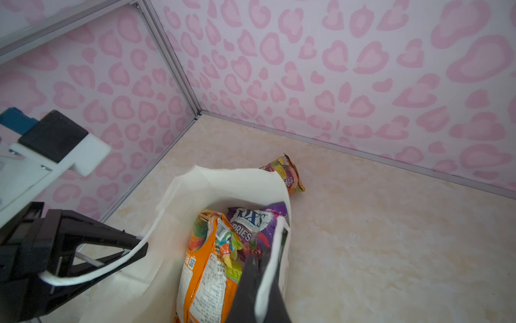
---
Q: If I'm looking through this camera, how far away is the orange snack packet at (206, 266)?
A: That's 0.213 m.
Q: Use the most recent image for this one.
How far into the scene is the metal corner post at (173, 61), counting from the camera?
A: That's 0.666 m.
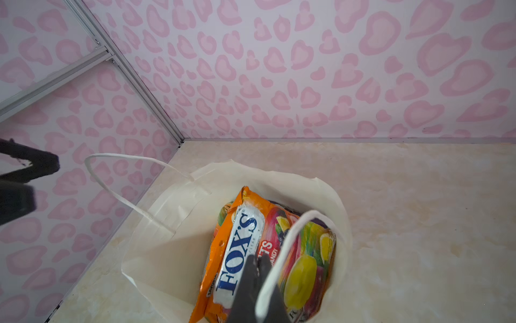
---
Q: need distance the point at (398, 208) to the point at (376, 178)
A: 0.079 m or so.
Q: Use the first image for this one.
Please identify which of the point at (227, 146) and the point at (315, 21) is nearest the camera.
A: The point at (315, 21) is nearer.
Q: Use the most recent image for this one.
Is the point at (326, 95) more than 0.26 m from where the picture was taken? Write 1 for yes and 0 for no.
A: 1
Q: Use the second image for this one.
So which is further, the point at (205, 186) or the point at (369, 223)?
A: The point at (369, 223) is further away.
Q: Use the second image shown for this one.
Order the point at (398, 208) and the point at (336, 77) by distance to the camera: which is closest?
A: The point at (398, 208), it seems.
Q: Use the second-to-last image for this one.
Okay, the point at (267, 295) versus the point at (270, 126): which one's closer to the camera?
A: The point at (267, 295) sits closer.
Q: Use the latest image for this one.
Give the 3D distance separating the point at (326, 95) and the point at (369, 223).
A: Around 0.316 m, point to point.
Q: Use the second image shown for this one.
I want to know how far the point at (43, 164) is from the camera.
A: Approximately 0.167 m.
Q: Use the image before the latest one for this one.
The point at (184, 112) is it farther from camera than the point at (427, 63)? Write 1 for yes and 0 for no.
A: 1
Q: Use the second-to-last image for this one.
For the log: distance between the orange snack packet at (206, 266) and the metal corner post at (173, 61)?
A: 0.691 m
